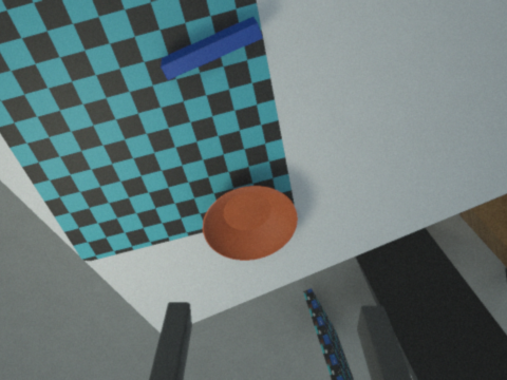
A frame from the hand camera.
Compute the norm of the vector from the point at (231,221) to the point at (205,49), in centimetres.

26cm.

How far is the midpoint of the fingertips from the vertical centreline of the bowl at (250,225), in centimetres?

24cm.

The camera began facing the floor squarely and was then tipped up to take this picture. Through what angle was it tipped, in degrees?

36 deg.

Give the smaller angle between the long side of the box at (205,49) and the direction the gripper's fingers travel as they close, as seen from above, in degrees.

21 deg.

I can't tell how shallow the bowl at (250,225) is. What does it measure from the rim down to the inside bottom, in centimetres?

3cm.

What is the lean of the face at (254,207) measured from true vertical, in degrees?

90 deg.

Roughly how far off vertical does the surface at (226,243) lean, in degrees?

44 deg.

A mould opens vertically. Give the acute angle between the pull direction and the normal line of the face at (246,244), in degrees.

44 deg.

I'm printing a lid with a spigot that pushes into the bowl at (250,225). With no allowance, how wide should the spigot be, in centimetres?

13cm.

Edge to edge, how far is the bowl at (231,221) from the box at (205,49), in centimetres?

16cm.

